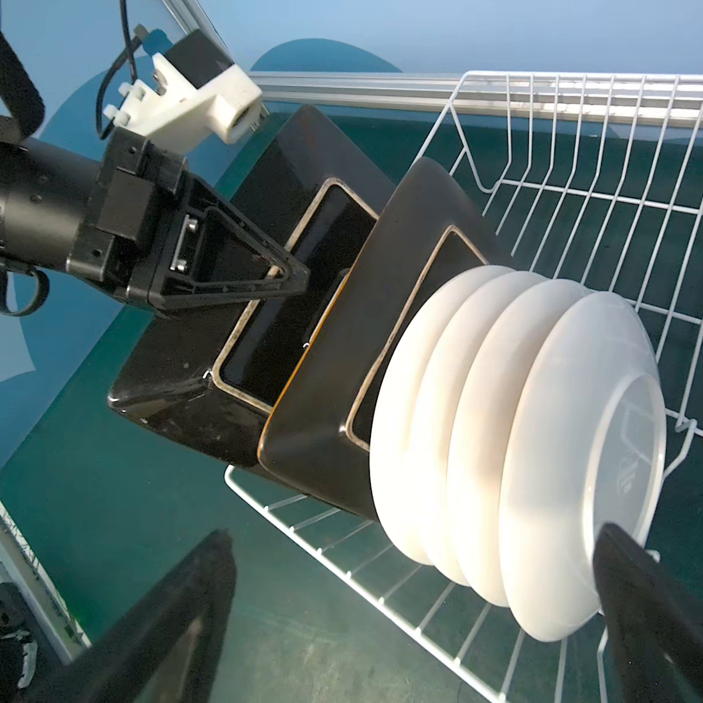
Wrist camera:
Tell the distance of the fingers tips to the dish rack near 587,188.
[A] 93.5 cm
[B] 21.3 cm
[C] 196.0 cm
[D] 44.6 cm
[D]
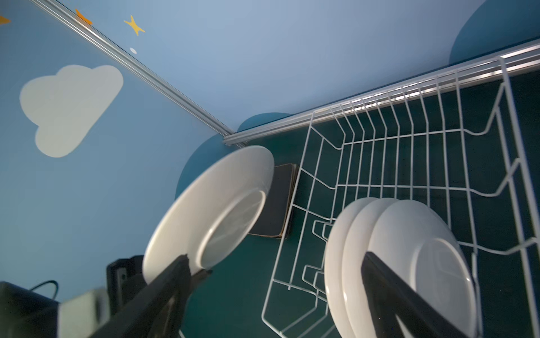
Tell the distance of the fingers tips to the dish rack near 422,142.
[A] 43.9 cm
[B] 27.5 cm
[A]
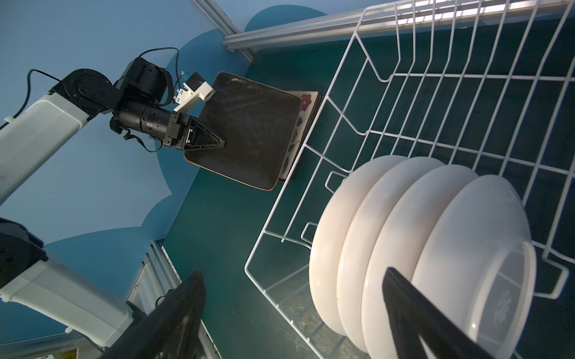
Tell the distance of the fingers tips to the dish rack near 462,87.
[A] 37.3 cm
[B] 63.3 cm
[A]
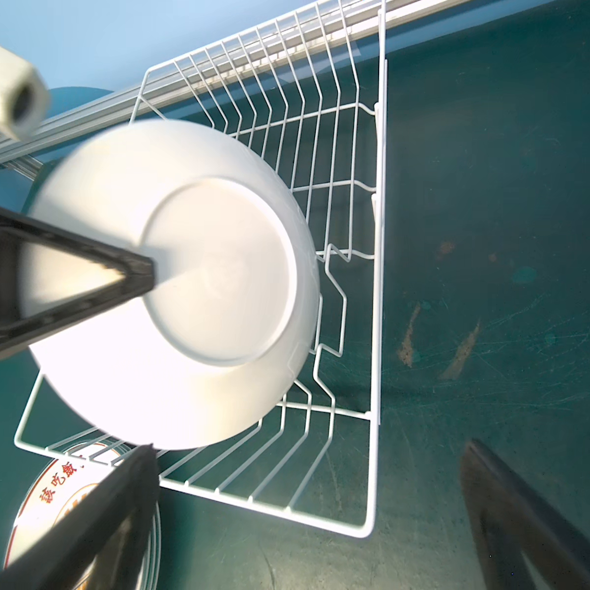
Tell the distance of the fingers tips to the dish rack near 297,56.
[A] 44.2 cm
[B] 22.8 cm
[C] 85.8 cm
[A]
